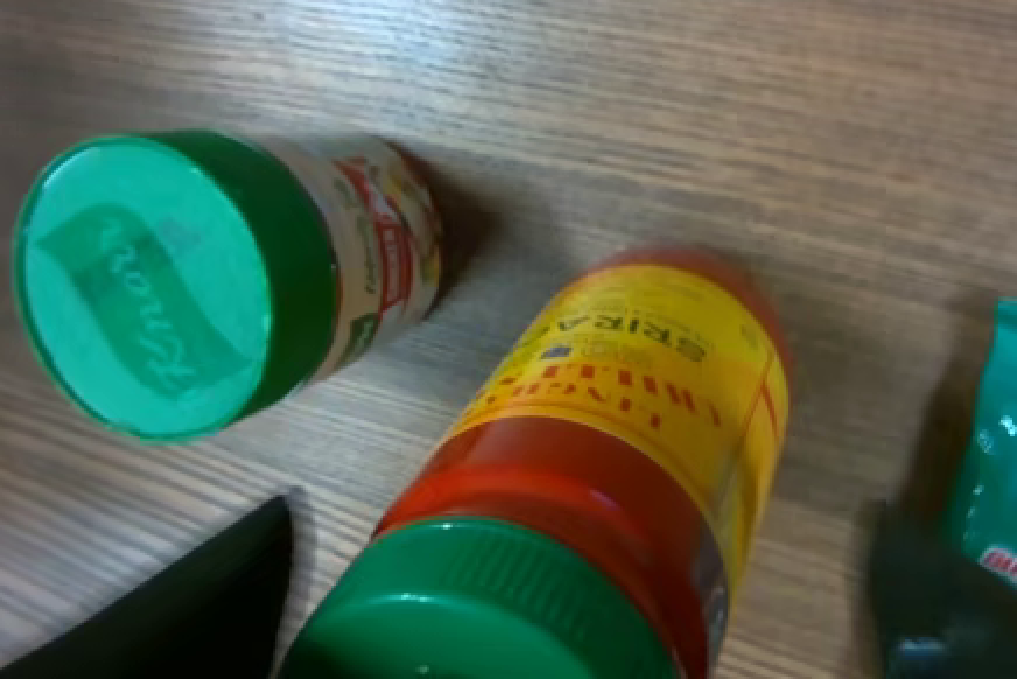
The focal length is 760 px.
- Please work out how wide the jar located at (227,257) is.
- Approx. 6.0 cm.
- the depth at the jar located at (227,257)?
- Approx. 14.8 cm.
